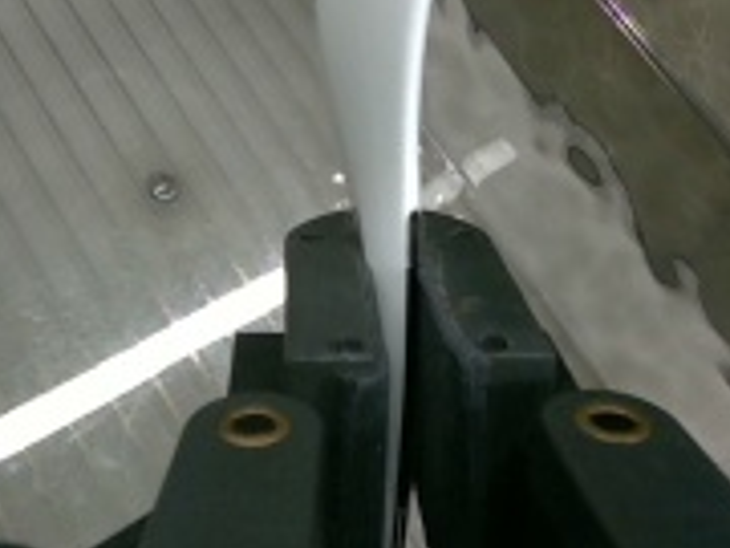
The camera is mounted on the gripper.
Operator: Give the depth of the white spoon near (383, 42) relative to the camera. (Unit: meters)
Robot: about 0.094 m
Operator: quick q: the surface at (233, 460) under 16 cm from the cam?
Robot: yes
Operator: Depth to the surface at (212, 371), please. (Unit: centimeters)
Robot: about 20.0 cm
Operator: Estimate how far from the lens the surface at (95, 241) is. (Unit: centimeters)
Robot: about 20.3 cm
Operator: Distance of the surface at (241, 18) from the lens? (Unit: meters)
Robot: about 0.241 m
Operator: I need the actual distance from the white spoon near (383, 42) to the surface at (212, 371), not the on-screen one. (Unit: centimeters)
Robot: about 12.1 cm
